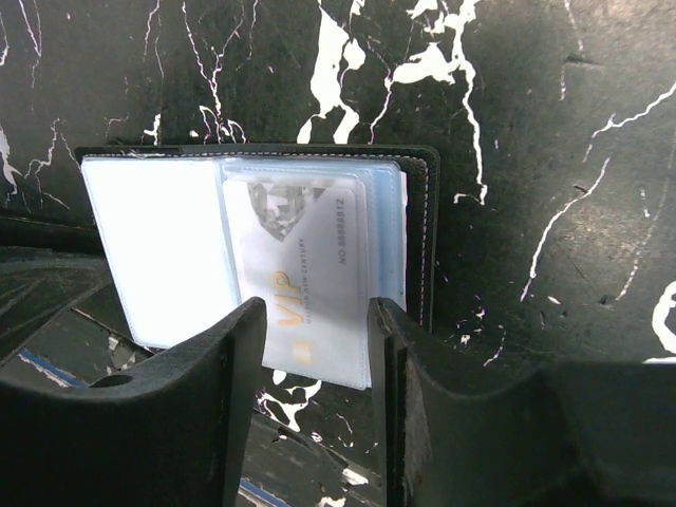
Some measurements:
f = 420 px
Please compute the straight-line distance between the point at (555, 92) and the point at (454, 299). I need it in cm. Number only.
7.7
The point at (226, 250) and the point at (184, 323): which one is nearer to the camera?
point at (226, 250)
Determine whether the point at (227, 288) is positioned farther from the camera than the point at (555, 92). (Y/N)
Y
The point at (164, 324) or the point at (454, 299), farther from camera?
point at (164, 324)
